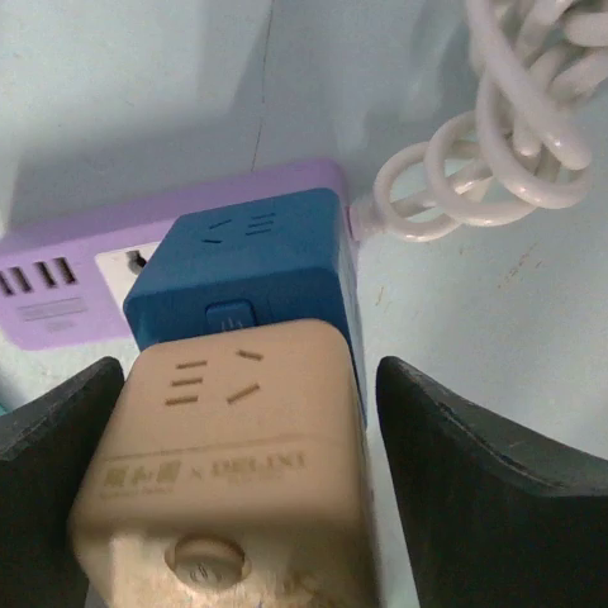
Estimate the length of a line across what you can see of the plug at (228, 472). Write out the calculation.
True size ≈ 5.3 cm
Edges: (81, 486), (363, 460)
Apparent size = √((363 - 81)² + (486 - 460)²) = 283 px
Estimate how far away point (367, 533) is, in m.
0.096
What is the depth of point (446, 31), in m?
0.178
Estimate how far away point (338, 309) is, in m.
0.136
